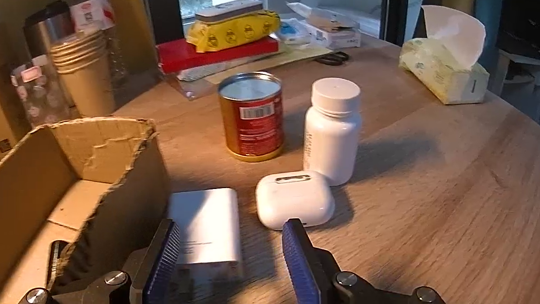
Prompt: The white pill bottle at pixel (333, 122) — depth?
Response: 17.8cm

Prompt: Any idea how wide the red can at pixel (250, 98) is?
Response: 5.0cm

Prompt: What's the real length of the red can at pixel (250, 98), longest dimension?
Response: 7.8cm

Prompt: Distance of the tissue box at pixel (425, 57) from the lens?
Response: 29.6cm

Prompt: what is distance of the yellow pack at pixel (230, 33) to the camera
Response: 37.4cm

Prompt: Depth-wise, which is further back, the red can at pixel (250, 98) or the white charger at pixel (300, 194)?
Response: the red can

